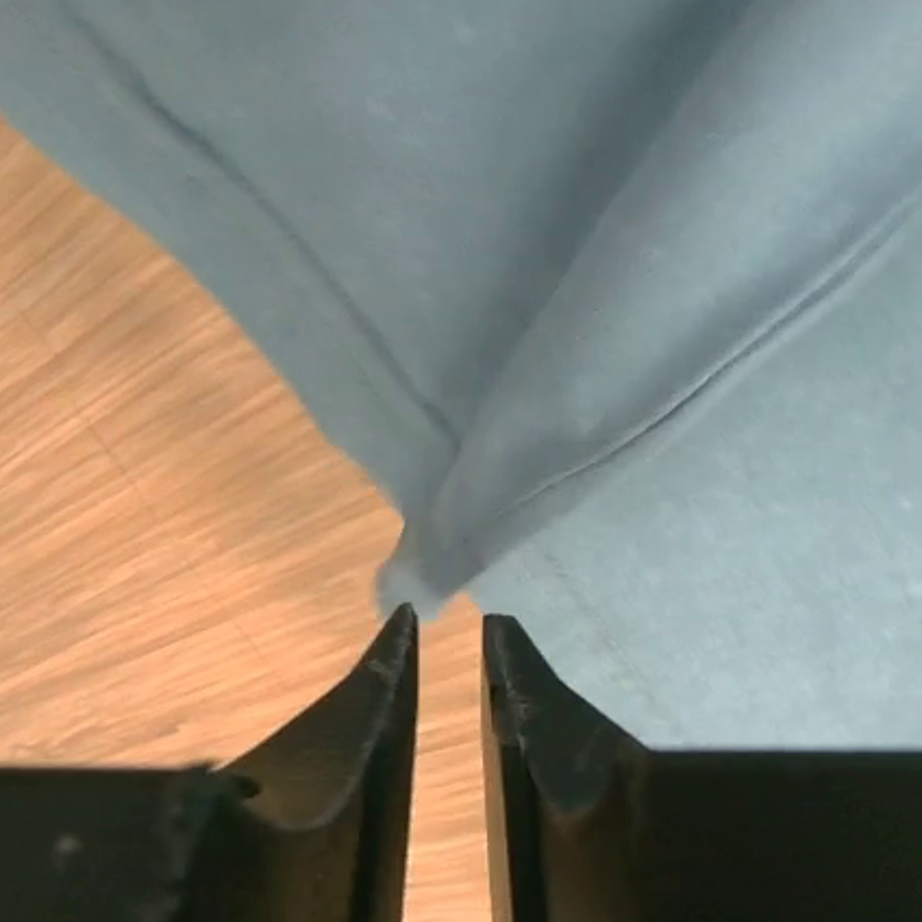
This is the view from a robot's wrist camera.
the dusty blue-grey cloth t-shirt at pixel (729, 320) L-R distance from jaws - Right 4.7 cm.
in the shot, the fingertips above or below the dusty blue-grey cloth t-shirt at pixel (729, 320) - Below.
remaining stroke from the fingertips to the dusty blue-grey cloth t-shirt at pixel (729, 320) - 3.6 cm.
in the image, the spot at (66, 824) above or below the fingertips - Below.
